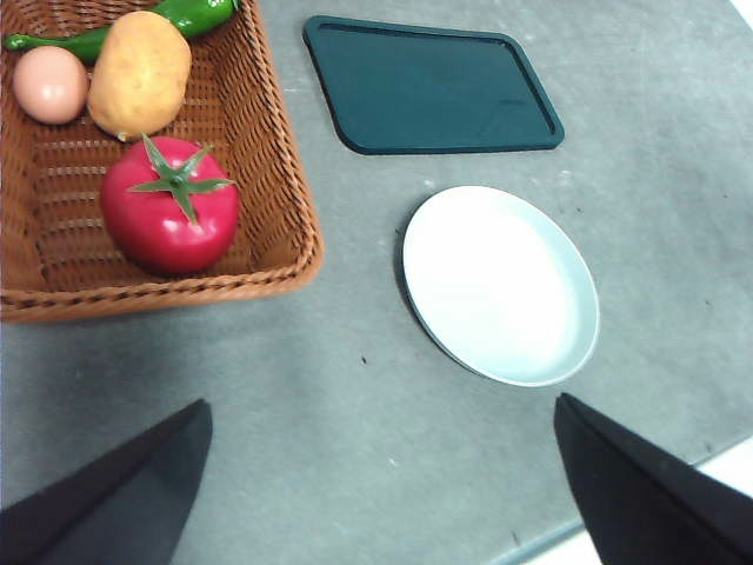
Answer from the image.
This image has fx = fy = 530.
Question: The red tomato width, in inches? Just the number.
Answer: 3.0

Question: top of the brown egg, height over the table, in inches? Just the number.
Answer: 2.1

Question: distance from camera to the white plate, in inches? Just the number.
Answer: 18.4

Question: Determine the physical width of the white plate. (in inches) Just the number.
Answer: 7.5

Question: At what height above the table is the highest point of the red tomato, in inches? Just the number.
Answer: 3.4

